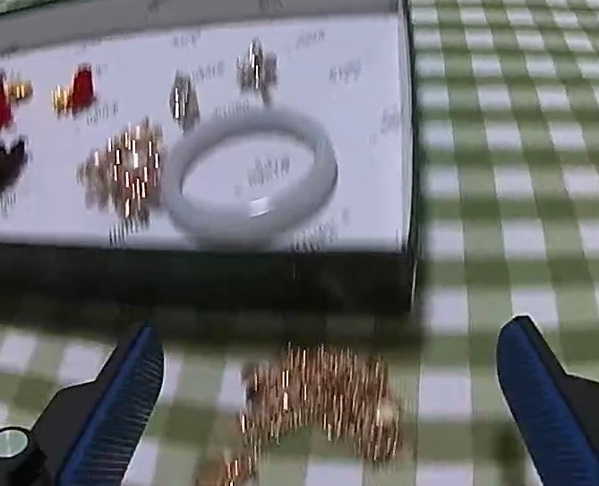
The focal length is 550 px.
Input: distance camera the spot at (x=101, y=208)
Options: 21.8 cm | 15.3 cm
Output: 21.8 cm
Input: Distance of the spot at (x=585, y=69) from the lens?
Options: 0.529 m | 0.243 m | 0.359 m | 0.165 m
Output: 0.243 m
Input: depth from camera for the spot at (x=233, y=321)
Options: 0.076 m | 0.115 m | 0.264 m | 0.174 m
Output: 0.174 m
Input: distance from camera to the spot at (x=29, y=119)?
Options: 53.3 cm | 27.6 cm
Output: 27.6 cm
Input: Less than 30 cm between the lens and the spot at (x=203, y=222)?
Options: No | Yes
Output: Yes
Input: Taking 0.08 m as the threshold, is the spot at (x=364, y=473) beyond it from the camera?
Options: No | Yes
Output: Yes
